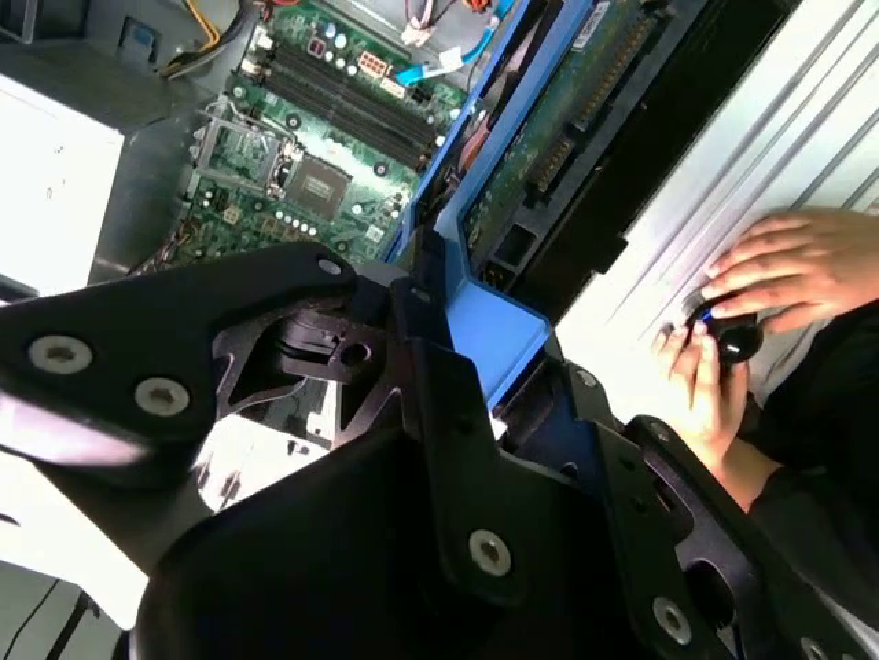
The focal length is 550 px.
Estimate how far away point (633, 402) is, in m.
0.577
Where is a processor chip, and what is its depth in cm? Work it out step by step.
Location: (319, 186)
Endpoints: (294, 175), (343, 199)
Size in the image = sqrt((343 - 294)^2 + (199 - 175)^2) = 55 px
Actual size: about 4.2 cm
Depth = focal length * actual size / size in the image = 550 * 4.2 / 55 = 42.0 cm
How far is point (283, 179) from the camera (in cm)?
43.2
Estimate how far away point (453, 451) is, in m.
0.078
